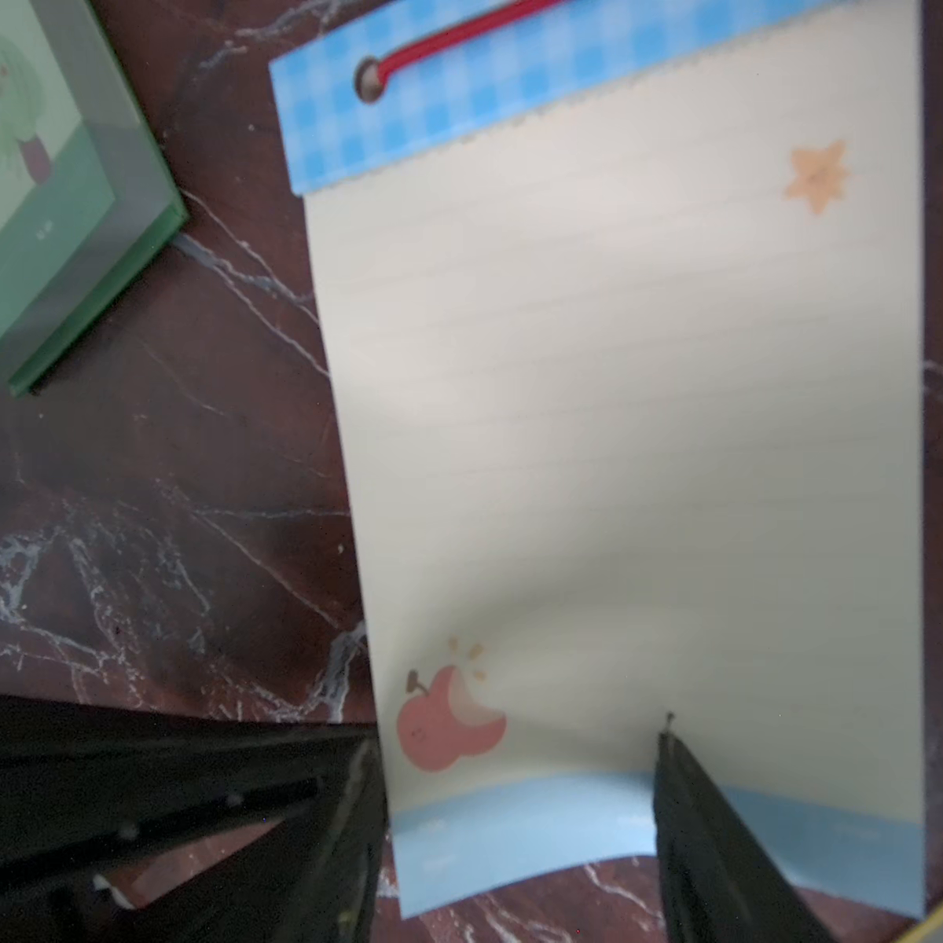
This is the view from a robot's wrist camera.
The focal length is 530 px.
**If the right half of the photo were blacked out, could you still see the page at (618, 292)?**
no

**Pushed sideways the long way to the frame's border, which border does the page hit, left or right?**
left

